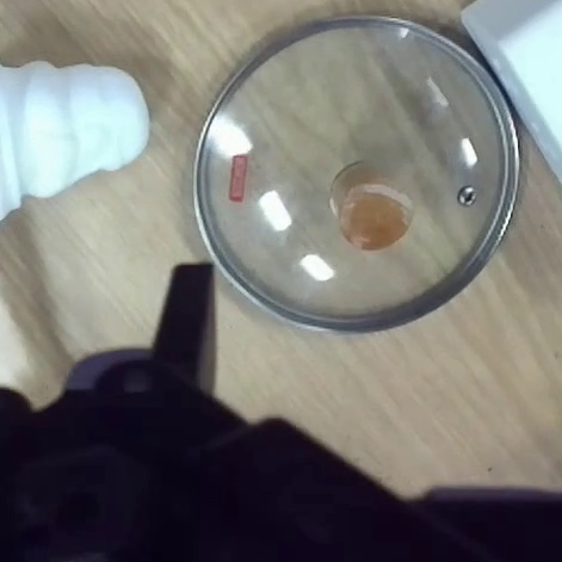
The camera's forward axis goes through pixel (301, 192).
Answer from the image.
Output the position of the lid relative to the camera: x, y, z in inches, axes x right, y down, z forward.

1.3, -0.8, 18.5

